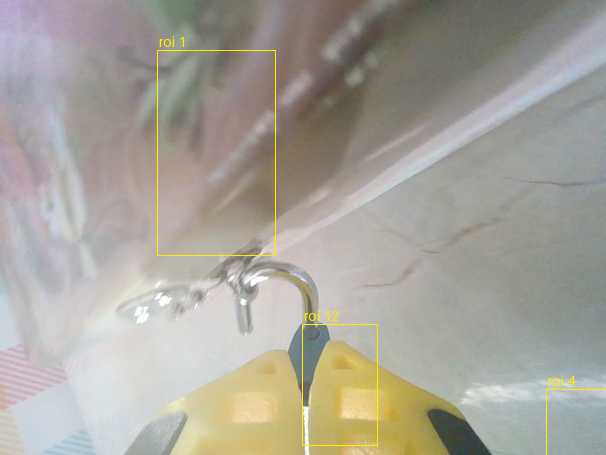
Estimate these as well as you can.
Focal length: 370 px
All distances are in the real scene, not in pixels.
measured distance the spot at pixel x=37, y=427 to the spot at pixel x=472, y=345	73.8cm
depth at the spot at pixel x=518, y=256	9.7cm
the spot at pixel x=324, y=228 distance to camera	14.2cm
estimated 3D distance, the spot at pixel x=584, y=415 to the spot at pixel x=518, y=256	4.4cm
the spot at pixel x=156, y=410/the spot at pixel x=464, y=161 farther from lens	the spot at pixel x=156, y=410
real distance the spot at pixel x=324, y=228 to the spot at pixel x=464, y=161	5.7cm
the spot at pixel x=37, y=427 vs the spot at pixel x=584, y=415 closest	the spot at pixel x=584, y=415
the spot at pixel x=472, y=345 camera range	11.2cm
